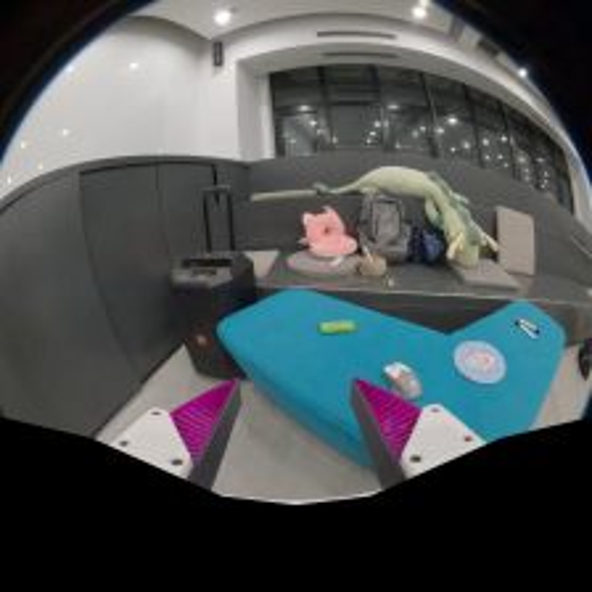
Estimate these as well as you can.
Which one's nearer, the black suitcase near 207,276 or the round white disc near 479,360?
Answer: The round white disc.
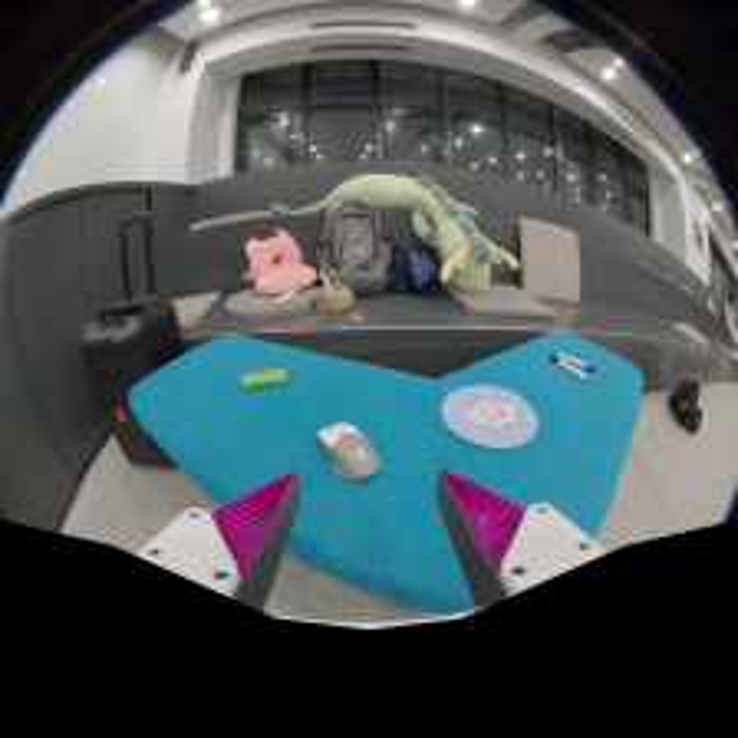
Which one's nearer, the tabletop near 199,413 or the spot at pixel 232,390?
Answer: The tabletop near 199,413.
